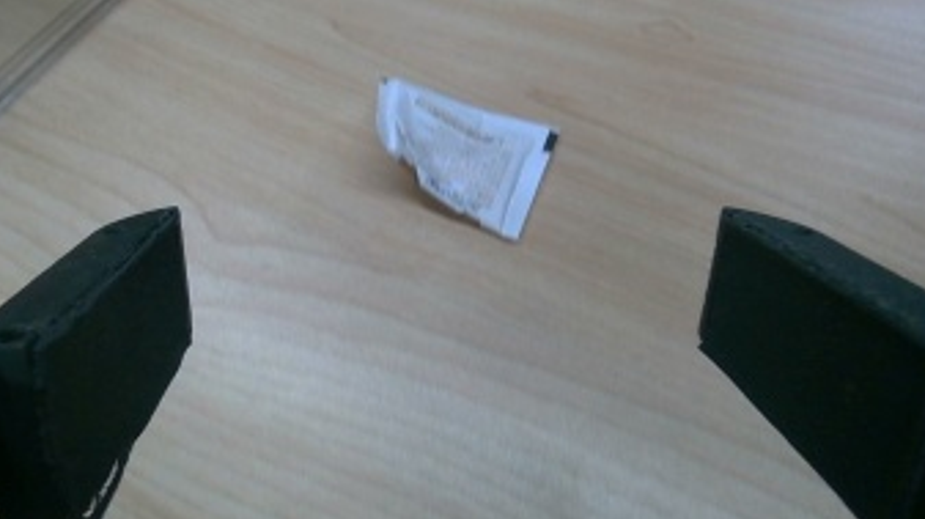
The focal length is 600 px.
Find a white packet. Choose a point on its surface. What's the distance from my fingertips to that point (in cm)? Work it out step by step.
Where the fingertips would meet: pixel (441, 229), depth ≈ 11.2 cm
White packet: pixel (478, 152), depth ≈ 21.0 cm
Ahead = object depth − fingertip depth = 21.0 − 11.2 = 9.8 cm
Right of the fingertips ≈ 2.1 cm
Down from the fingertips ≈ -2.1 cm
Distance = √(ahead² + right² + down²) = √(9.8² + 2.1² + (-2.1)²) = 10.2 cm
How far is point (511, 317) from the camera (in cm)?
18.1
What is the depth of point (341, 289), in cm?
18.9
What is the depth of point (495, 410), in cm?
16.7
